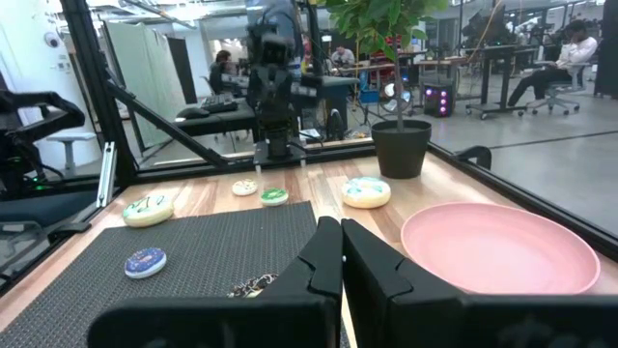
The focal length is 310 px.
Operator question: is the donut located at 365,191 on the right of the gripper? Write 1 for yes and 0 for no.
1

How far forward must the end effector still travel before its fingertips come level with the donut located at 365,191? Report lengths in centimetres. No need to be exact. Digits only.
37

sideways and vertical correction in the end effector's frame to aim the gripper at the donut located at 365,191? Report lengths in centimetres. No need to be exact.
8 to the right; 15 down

